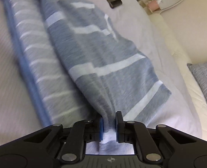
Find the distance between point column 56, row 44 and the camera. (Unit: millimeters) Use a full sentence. The distance between the camera and point column 56, row 44 comes out to 155 millimeters.
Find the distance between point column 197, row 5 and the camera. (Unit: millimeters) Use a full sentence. The distance between the camera and point column 197, row 5 comes out to 1066 millimeters.
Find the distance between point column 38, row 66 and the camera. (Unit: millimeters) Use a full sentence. The distance between the camera and point column 38, row 66 comes out to 131 millimeters.
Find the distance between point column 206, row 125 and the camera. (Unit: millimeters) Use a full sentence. The distance between the camera and point column 206, row 125 comes out to 528 millimeters.
